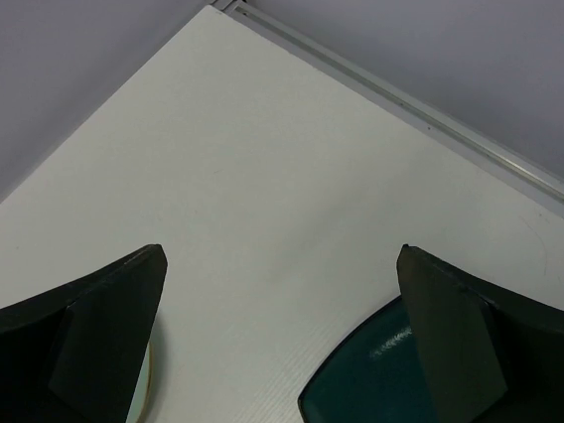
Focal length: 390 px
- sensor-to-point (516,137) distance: 39.4 centimeters
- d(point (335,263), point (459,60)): 23.1 centimeters
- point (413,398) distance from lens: 30.4 centimeters
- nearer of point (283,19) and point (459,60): point (459,60)
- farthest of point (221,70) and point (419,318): point (221,70)
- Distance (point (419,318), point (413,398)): 21.8 centimeters
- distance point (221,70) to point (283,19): 13.5 centimeters
